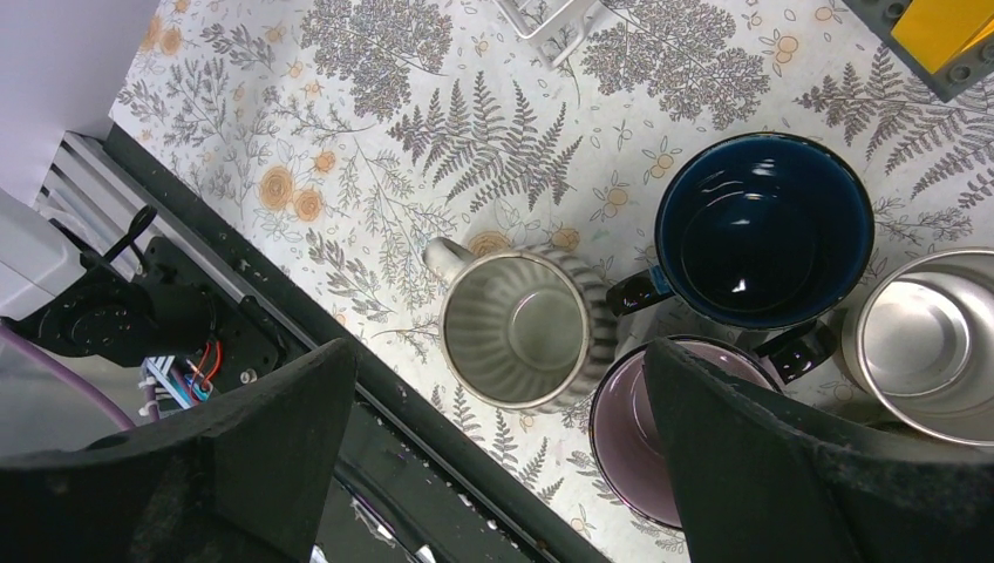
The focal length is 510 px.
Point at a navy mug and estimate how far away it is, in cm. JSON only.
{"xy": [764, 217], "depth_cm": 29.2}
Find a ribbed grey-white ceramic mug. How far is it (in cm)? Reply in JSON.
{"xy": [526, 321], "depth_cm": 34.8}
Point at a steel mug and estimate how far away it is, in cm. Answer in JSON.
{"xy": [919, 327], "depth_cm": 26.9}
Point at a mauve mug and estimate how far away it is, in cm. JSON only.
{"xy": [626, 445], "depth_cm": 26.3}
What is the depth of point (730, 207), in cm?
29.9
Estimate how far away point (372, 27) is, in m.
0.42
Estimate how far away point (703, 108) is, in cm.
31.7
